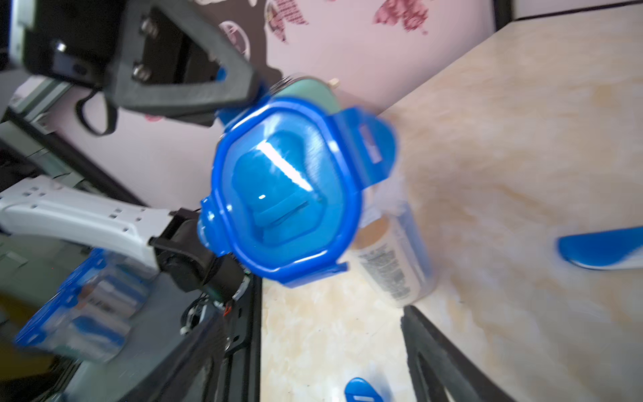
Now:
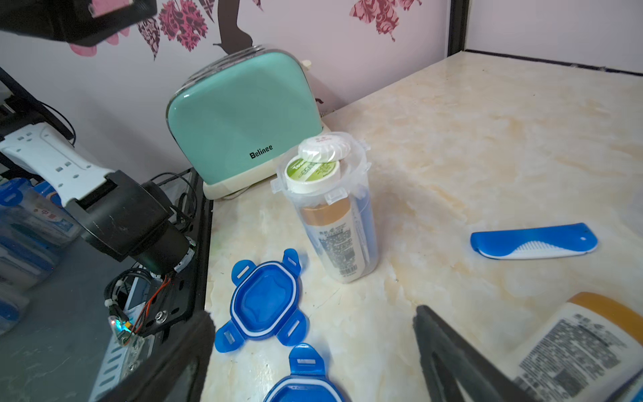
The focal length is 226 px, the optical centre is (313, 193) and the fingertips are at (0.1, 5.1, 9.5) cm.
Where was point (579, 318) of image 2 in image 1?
out of view
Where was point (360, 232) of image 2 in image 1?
[407, 251]
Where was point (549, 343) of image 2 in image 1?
out of view
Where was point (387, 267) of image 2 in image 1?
[448, 287]
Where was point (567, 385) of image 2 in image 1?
out of view
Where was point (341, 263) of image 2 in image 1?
[390, 286]
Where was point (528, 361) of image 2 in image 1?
out of view
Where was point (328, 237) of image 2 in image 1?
[370, 260]
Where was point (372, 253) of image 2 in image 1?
[428, 272]
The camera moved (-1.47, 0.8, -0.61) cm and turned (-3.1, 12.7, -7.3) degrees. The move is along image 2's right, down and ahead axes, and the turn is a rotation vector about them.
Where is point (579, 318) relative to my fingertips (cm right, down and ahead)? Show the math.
In image 1: out of view, so can't triangulate
Depth ≈ 16.2 cm
Right of the camera ≈ 19.1 cm
Down from the camera ≈ 8.4 cm
From the fingertips = (right, down, depth) − fingertips = (19.1, 8.4, 16.2) − (0.1, 5.1, 9.5) = (19.0, 3.3, 6.7) cm
Between the fingers? no
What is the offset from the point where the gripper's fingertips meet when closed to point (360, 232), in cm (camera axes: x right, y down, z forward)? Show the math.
In image 1: (407, 251)
Lens distortion: small
With the camera's turn undone = (407, 251) rotated by (3.1, -12.7, 7.3) degrees = (345, 243)
Parallax in x = 345 − 360 = -15 px
Pixels from centre = 345 − 313 = 32 px
Depth = (focal length × move right − pixels from centre × move ahead) ÷ parallax = (226 × (-1.47) − 32 × (-0.61)) ÷ (-15) = (-332.22 − (-19.52)) ÷ (-15) = -312.7 ÷ (-15) = 20.8 cm
Right of the camera ≈ 4.3 cm
Down from the camera ≈ 3.4 cm
From the fingertips = (right, down, depth) − fingertips = (4.3, 3.4, 20.8) − (0.1, 5.1, 9.5) = (4.2, -1.7, 11.3) cm
Between the fingers? no
